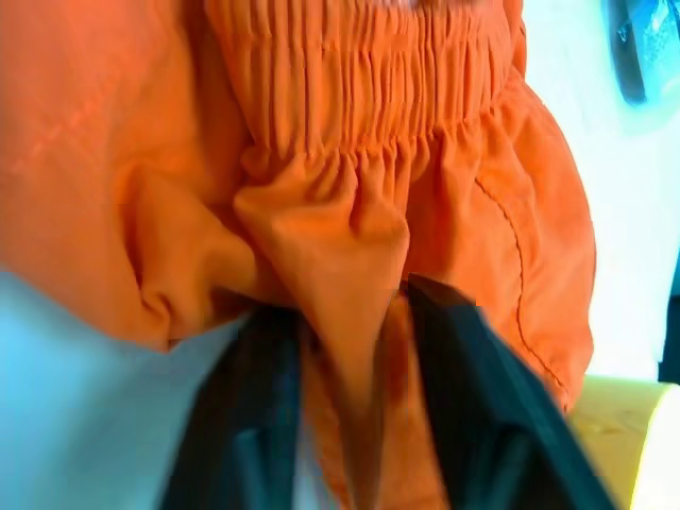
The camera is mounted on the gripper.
**Question:** What's the z-distance of the point at (413, 57) from the camera? A rough figure will do.
**Answer:** Depth: 4 inches.

**Question:** I'd like the distance from the camera to the orange cloth seen at (351, 191). A rough figure will do.
**Answer:** I'd say 3 inches.

**Question:** What's the camera's distance to the point at (333, 282)? A rough figure will do.
**Answer:** I'd say 3 inches.

**Question:** Range to the point at (270, 270)? A rough figure will do.
**Answer:** The camera is 3 inches from the point at (270, 270).

**Question:** Checking: how far is the point at (406, 405) from my camera right now? A rough figure will do.
**Answer:** It's about 3 inches away.

**Question:** Depth estimate for the point at (283, 48), please. A rough figure will do.
**Answer:** The point at (283, 48) sits about 3 inches away.

**Question:** Depth of the point at (243, 292) from the viewer? A rough figure will do.
**Answer:** I'd say 3 inches.

